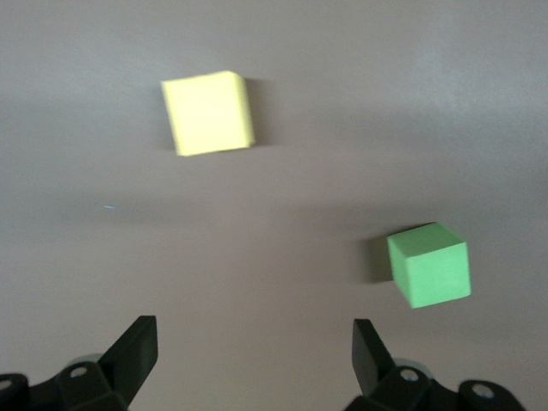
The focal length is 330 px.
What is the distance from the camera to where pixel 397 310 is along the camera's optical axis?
40.5cm

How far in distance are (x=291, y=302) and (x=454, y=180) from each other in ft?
0.761

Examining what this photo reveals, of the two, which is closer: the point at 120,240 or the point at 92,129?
the point at 92,129

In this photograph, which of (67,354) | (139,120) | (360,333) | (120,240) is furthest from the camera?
(67,354)

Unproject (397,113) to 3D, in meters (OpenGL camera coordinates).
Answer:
(0.127, 0.094, -0.342)

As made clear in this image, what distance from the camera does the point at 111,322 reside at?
413mm

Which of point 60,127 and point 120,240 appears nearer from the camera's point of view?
point 60,127

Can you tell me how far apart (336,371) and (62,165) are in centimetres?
41.2

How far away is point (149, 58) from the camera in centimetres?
33.0

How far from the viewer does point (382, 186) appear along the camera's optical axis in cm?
36.3

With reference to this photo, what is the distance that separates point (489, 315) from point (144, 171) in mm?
445

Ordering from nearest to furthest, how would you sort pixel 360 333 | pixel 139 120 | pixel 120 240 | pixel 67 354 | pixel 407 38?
pixel 360 333, pixel 407 38, pixel 139 120, pixel 120 240, pixel 67 354

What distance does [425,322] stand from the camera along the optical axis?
1.343ft

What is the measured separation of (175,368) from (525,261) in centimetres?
45.0

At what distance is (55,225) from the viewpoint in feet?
1.242

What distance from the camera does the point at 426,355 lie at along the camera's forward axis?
16.62 inches

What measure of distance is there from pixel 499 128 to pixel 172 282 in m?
0.399

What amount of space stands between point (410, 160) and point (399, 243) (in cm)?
9.0

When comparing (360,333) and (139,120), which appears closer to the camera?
(360,333)

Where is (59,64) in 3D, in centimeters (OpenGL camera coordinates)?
(-21.3, 14.1, -33.2)

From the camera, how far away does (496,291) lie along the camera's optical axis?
0.397 m

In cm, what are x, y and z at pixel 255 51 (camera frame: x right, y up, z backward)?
(-1.8, 15.1, -32.8)

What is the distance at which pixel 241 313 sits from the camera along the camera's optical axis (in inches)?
16.04
